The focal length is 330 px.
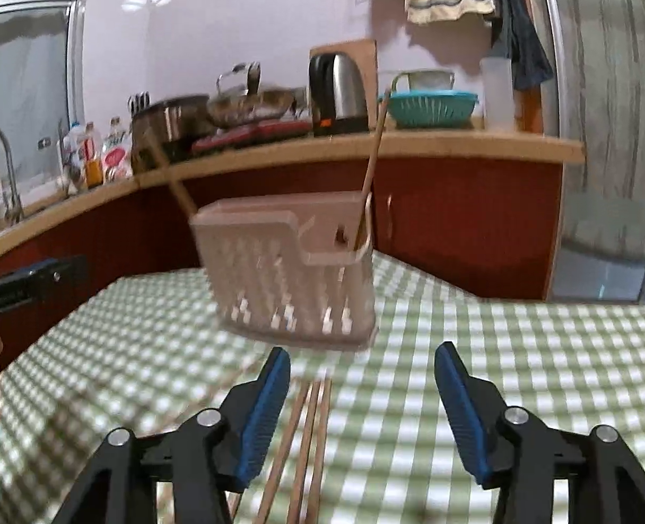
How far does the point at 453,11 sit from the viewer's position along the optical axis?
73.6 cm

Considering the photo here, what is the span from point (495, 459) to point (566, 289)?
165.5 centimetres

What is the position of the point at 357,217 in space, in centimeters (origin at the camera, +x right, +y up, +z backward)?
(3.3, 4.2, -30.5)

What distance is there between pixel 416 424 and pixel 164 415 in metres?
0.232

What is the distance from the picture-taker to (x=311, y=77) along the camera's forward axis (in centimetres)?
69.9

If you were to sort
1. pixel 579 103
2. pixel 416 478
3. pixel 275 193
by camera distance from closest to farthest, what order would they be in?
pixel 416 478
pixel 275 193
pixel 579 103

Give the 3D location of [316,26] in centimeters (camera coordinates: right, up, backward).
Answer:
(-5.2, 90.1, -100.9)

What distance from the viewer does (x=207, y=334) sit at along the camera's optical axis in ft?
1.257

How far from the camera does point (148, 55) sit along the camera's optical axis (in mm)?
1318

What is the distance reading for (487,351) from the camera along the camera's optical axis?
0.283 meters

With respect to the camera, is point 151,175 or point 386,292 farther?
point 151,175

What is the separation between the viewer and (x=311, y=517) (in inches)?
6.44

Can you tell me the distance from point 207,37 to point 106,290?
49.27 inches

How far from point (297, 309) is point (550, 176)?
50.6 cm

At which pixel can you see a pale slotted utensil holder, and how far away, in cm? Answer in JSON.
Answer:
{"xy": [290, 281], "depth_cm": 30.0}

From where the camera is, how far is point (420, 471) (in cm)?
18.4

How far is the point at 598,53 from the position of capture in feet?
2.562

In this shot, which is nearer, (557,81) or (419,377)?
(419,377)
